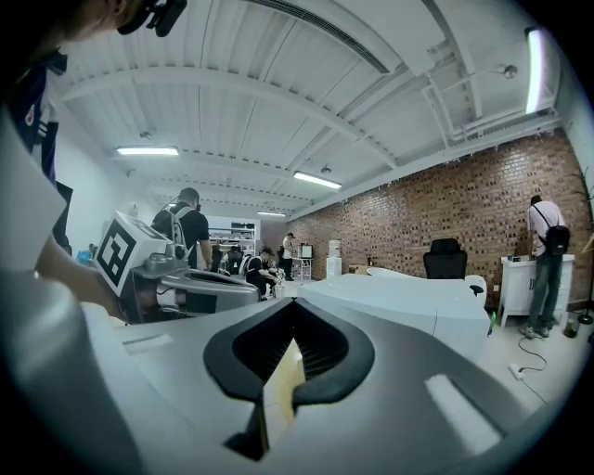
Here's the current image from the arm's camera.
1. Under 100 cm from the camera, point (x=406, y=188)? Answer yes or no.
No.
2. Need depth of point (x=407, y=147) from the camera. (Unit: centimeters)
Estimated at 206.3 cm.
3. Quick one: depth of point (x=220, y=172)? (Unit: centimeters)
It's roughly 313.8 cm from the lens.
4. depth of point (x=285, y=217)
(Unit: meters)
The depth is 5.265 m.
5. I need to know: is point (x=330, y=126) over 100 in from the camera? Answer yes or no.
No.
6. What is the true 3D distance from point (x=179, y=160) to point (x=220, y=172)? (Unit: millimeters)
About 1064 mm.
